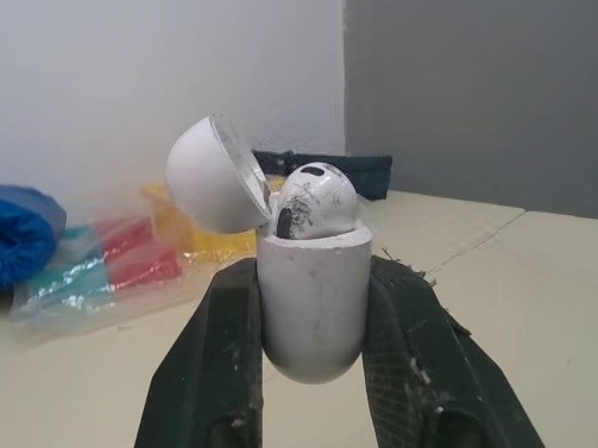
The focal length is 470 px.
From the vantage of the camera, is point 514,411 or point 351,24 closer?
point 514,411

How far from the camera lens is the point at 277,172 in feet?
2.275

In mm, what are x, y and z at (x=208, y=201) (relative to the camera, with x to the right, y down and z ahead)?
(-15, -4, 78)

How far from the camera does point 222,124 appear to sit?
0.083 meters

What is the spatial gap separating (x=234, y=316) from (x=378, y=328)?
0.024 metres

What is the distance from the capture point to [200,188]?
3.03 inches

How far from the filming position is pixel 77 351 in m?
0.356

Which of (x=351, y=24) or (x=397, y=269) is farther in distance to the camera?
(x=351, y=24)

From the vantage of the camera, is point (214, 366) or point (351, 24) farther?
point (351, 24)

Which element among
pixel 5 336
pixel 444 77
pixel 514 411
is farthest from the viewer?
pixel 444 77

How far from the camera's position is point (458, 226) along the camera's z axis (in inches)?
24.27

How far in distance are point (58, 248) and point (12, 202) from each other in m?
0.065

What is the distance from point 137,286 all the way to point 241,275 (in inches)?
15.13

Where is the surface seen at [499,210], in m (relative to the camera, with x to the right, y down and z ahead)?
(0.298, -0.019, 0.707)

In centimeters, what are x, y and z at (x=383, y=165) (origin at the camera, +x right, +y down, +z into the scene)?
(13.7, -9.5, 77.1)

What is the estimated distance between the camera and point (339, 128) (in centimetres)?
96.0

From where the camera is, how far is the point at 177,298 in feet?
1.417

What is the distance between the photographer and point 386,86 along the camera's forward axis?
35.21 inches

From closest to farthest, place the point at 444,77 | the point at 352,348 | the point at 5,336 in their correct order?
the point at 352,348
the point at 5,336
the point at 444,77

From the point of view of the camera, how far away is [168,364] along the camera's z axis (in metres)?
0.065

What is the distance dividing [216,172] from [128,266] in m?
0.411

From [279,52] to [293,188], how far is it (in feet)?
2.615

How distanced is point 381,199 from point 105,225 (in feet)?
1.471
